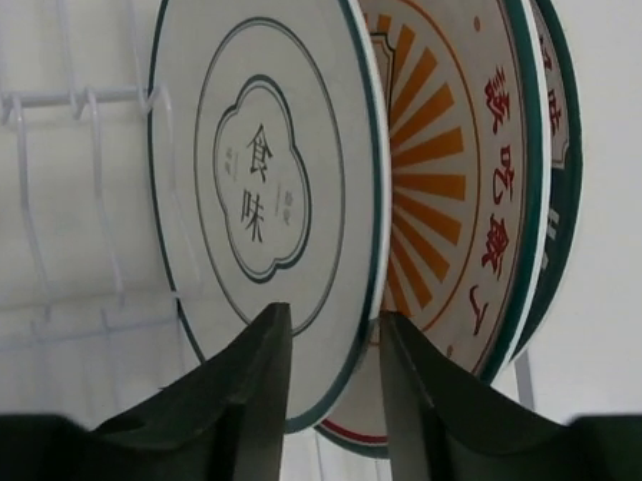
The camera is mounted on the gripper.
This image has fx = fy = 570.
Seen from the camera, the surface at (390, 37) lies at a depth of 17.2 cm.
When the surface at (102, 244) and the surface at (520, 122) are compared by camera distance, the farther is the surface at (102, 244).
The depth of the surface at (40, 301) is 27.7 cm.
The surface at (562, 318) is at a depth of 34.5 cm.
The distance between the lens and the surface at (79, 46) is 28.5 cm.
